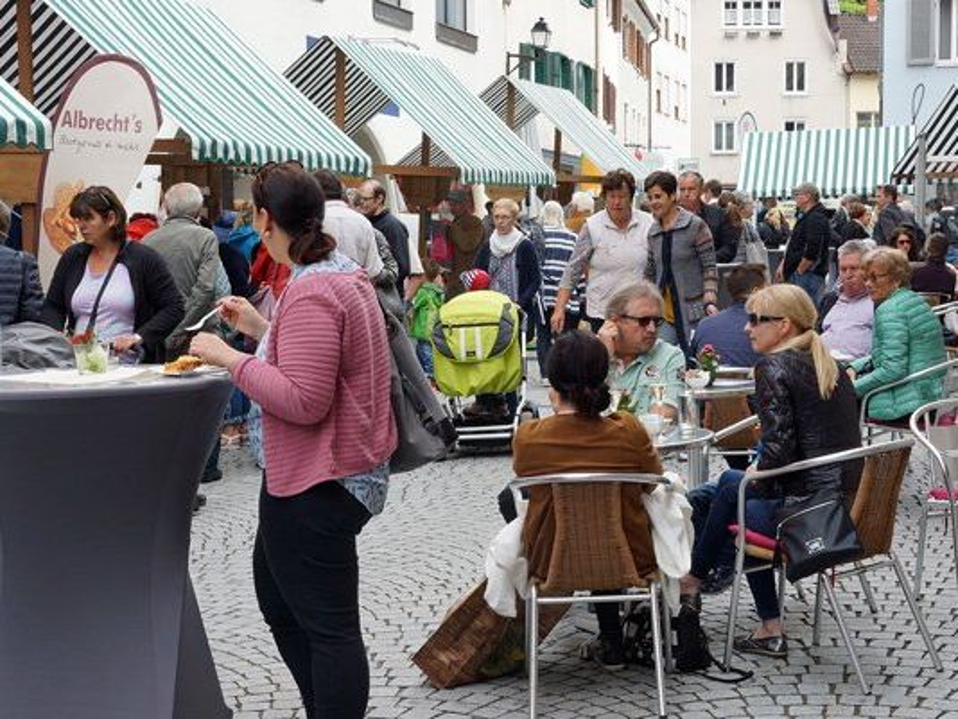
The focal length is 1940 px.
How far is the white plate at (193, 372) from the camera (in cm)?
540.0
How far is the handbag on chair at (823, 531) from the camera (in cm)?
642.8
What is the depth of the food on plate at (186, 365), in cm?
533.6
